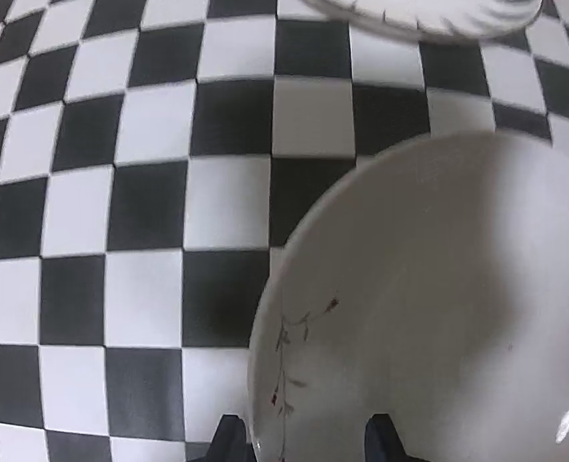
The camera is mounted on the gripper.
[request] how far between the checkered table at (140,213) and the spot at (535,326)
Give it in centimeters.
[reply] Going straight from the checkered table at (140,213) to the spot at (535,326) covers 20.8 cm.
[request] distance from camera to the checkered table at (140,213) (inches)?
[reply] The checkered table at (140,213) has a depth from the camera of 8.0 in.
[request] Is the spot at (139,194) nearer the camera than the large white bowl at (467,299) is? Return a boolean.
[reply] False
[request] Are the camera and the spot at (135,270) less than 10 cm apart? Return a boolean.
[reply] False
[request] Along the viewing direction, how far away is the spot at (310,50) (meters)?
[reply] From the viewpoint of this photo, the spot at (310,50) is 0.224 m away.
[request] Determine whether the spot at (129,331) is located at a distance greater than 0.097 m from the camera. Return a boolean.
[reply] True
